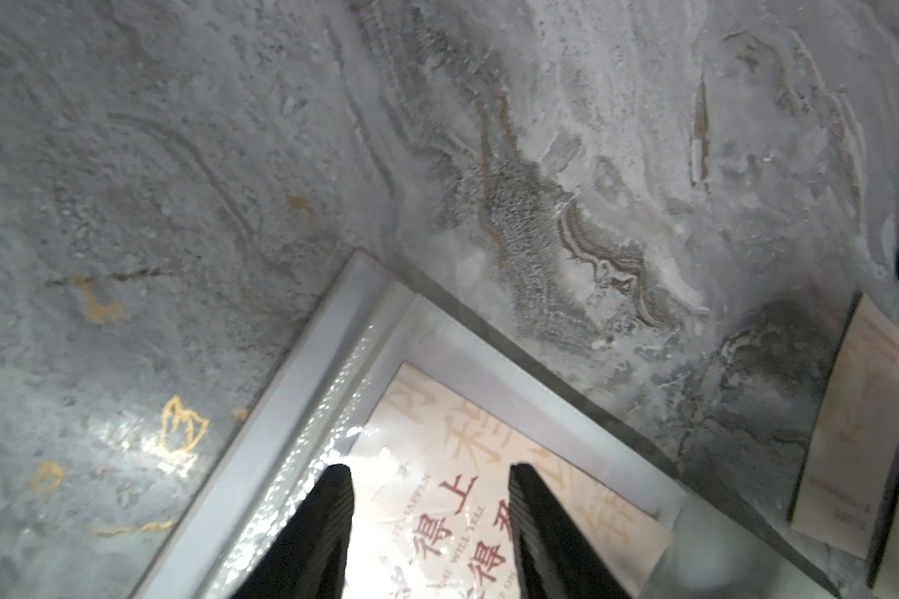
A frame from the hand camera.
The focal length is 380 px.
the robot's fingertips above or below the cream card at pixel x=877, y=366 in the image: below
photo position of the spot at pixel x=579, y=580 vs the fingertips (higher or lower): lower
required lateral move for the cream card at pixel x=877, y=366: right
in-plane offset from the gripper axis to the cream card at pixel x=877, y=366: 29.4 cm right / 7.6 cm down
